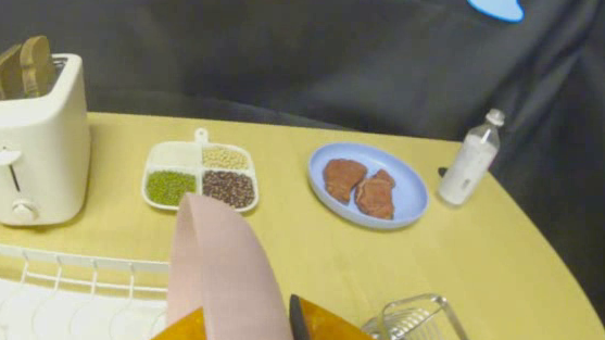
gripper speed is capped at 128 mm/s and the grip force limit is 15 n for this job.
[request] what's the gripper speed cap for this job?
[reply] 128 mm/s
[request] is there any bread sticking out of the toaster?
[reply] yes, there are brown slices poking out of the top.
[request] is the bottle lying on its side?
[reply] no, it's upright
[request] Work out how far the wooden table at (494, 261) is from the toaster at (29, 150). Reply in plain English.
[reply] Estimated: 0.654 metres.
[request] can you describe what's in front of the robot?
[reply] there's a light yellow table against a dark cloth backdrop, with a white toaster on the left and a white wire rack in front of it. further back are a divided white dish of beans or grains, a blue plate with two brown pieces that look like meat, and a clear bottle with a white label. part of the gripper and a metal wire object show up along the bottom.
